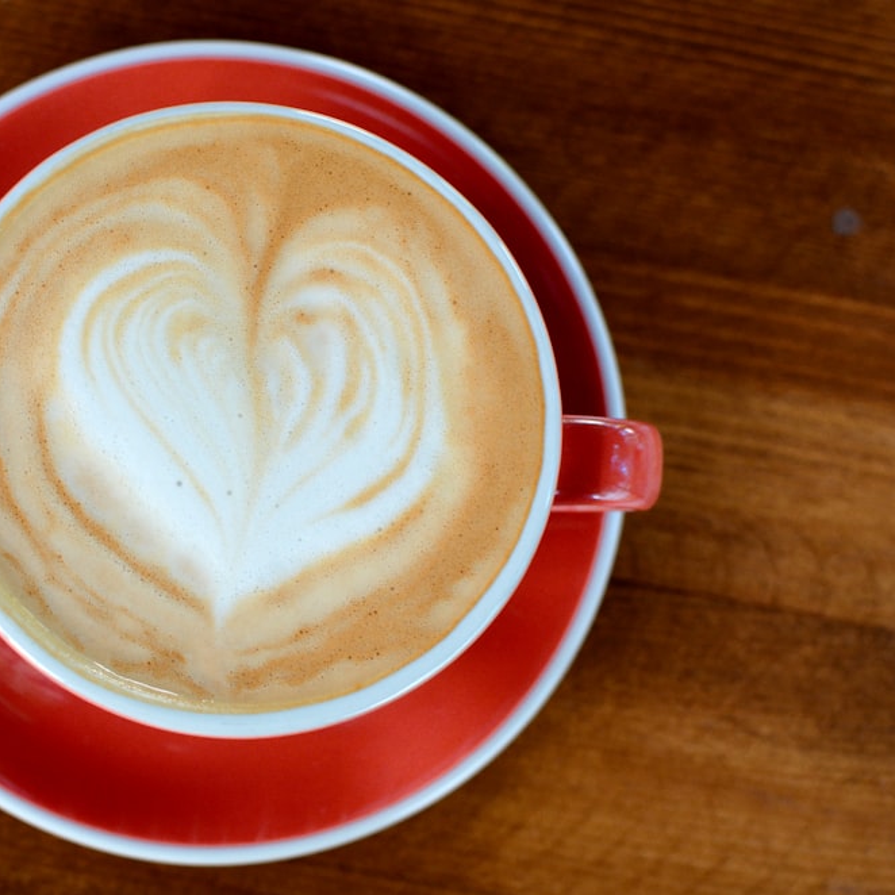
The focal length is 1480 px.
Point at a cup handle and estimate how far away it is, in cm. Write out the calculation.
Position in the image: (609, 465)
Edges: (557, 477), (663, 456)
Apparent size = √((663 − 557)² + (477 − 456)²) = 108 px
Actual size ≈ 1.9 cm
Distance from the camera = focal length × actual size / apparent size = 1480 × 1.9 / 108 = 26.0 cm
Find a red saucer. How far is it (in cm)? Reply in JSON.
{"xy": [14, 698], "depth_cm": 27.9}
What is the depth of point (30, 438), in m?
0.253
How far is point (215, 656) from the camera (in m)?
0.252
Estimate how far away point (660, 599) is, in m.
0.308
